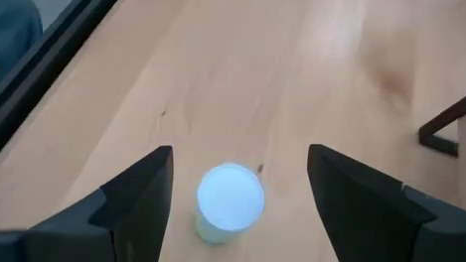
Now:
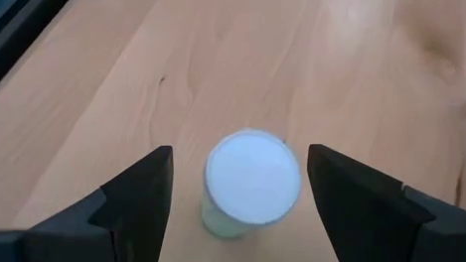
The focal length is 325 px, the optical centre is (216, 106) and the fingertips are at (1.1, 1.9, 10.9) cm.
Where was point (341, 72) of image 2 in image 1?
[311, 108]
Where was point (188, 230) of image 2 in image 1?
[183, 238]
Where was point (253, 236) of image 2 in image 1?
[234, 243]
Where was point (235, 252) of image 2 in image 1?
[220, 257]
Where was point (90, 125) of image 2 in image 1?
[104, 154]
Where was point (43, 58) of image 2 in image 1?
[64, 96]
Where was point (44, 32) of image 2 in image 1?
[63, 74]
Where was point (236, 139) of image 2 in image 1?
[220, 169]
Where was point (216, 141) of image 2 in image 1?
[206, 169]
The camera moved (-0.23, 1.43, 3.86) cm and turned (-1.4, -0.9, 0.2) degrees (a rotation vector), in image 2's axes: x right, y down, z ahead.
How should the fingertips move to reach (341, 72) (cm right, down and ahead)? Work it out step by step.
In image 1: (311, 108)
Lens distortion: small
Without the rotation = (311, 108) rotated by (1.4, 0.9, -0.2) degrees = (317, 100)
Parallax in y = 100 − 72 = 28 px
Pixels from centre = 100 − 106 = -6 px
Depth = (focal length × move down − pixels from centre × move ahead) ÷ parallax = (325 × 1.43 − (-6) × 3.86) ÷ 28 = (464.75 − (-23.16)) ÷ 28 = 487.91 ÷ 28 = 17.4 cm
Right of the camera = (x − centre x) × depth ÷ focal length = (341 − 216) × 17.4 ÷ 325 = 6.7 cm
Down from the camera = (y − centre y) × depth ÷ focal length = (72 − 106) × 17.4 ÷ 325 = -1.8 cm
Offset = (right, down, depth) − fingertips = (6.7, -1.8, 17.4) − (1.1, 1.9, 10.9) = (5.6, -3.7, 6.5) cm
Between the fingers? no
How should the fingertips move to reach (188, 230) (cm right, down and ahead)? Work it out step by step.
In image 1: (183, 238)
Lens distortion: small
Without the rotation = (183, 238) rotated by (1.4, 0.9, -0.2) degrees = (189, 229)
Parallax in x = 189 − 188 = 1 px, too small to triangulate
Depth ≈ 13.8 cm
Right of the camera = (x − centre x) × depth ÷ focal length = (188 − 216) × 13.8 ÷ 325 = -1.2 cm
Down from the camera = (y − centre y) × depth ÷ focal length = (230 − 106) × 13.8 ÷ 325 = 5.3 cm
Offset = (right, down, depth) − fingertips = (-1.2, 5.3, 13.8) − (1.1, 1.9, 10.9) = (-2.3, 3.4, 2.9) cm
Between the fingers? no
